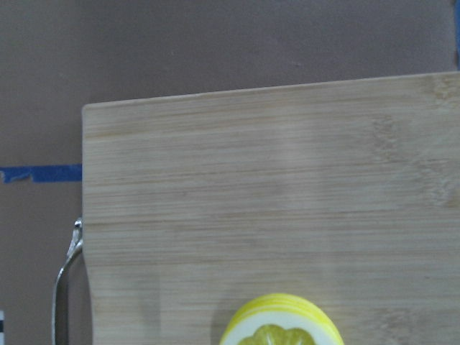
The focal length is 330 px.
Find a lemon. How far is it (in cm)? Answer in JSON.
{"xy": [275, 319], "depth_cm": 14.5}
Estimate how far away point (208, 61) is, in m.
0.191
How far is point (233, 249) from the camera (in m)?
0.173
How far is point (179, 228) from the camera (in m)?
0.177
